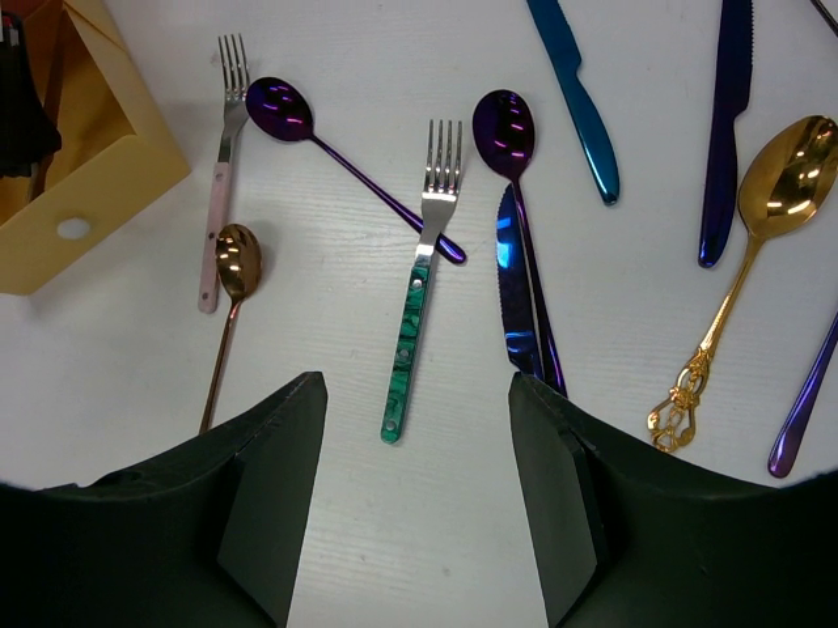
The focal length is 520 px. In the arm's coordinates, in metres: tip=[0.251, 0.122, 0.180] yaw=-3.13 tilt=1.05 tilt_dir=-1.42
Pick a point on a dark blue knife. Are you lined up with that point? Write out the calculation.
Dark blue knife: at (517, 295)
Where the gripper would land if it went straight down: (488, 394)
Offset right in the image ~ 0.021 m
Offset up in the image ~ 0.062 m
Image right, in the arm's axes = (cos(yaw), sin(yaw)) = (cos(-3.13), sin(-3.13)) = (-1.000, -0.012)
Image up, in the arm's axes = (-sin(yaw), cos(yaw)) = (0.012, -1.000)
Move = offset right * image right + offset up * image up = 0.021 * (-1.000, -0.012) + 0.062 * (0.012, -1.000) = (-0.020, -0.062) m
New position = tip + move = (0.251, 0.122) + (-0.020, -0.062) = (0.231, 0.060) m
Distance to move = sqrt((-0.020)**2 + (-0.062)**2) = 0.065 m
Lined up (within 0.02 m)? 0.065 >= 0.02, so no
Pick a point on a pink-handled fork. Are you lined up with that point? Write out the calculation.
Pink-handled fork: at (224, 157)
Where the gripper would land if it went straight down: (488, 394)
Offset right in the image ~ -0.194 m
Offset up in the image ~ 0.180 m
Image right, in the arm's axes = (cos(yaw), sin(yaw)) = (cos(-3.13), sin(-3.13)) = (-1.000, -0.012)
Image up, in the arm's axes = (-sin(yaw), cos(yaw)) = (0.012, -1.000)
Move = offset right * image right + offset up * image up = -0.194 * (-1.000, -0.012) + 0.180 * (0.012, -1.000) = (0.196, -0.178) m
New position = tip + move = (0.251, 0.122) + (0.196, -0.178) = (0.447, -0.056) m
Distance to move = sqrt(0.196**2 + (-0.178)**2) = 0.265 m
Lined up (within 0.02 m)? 0.265 >= 0.02, so no
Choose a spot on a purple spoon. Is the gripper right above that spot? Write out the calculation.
Purple spoon: at (504, 131)
Where the gripper would land if it went straight down: (488, 394)
Offset right in the image ~ 0.018 m
Offset up in the image ~ 0.165 m
Image right, in the arm's axes = (cos(yaw), sin(yaw)) = (cos(-3.13), sin(-3.13)) = (-1.000, -0.012)
Image up, in the arm's axes = (-sin(yaw), cos(yaw)) = (0.012, -1.000)
Move = offset right * image right + offset up * image up = 0.018 * (-1.000, -0.012) + 0.165 * (0.012, -1.000) = (-0.016, -0.165) m
New position = tip + move = (0.251, 0.122) + (-0.016, -0.165) = (0.235, -0.043) m
Distance to move = sqrt((-0.016)**2 + (-0.165)**2) = 0.166 m
Lined up (within 0.02 m)? 0.166 >= 0.02, so no
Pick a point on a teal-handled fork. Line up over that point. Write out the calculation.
Teal-handled fork: at (418, 306)
Where the gripper would land if it went straight down: (488, 394)
Offset right in the image ~ -0.042 m
Offset up in the image ~ 0.056 m
Image right, in the arm's axes = (cos(yaw), sin(yaw)) = (cos(-3.13), sin(-3.13)) = (-1.000, -0.012)
Image up, in the arm's axes = (-sin(yaw), cos(yaw)) = (0.012, -1.000)
Move = offset right * image right + offset up * image up = -0.042 * (-1.000, -0.012) + 0.056 * (0.012, -1.000) = (0.043, -0.055) m
New position = tip + move = (0.251, 0.122) + (0.043, -0.055) = (0.294, 0.067) m
Distance to move = sqrt(0.043**2 + (-0.055)**2) = 0.070 m
Lined up before the move (within 0.02 m)? 0.070 >= 0.02, so no
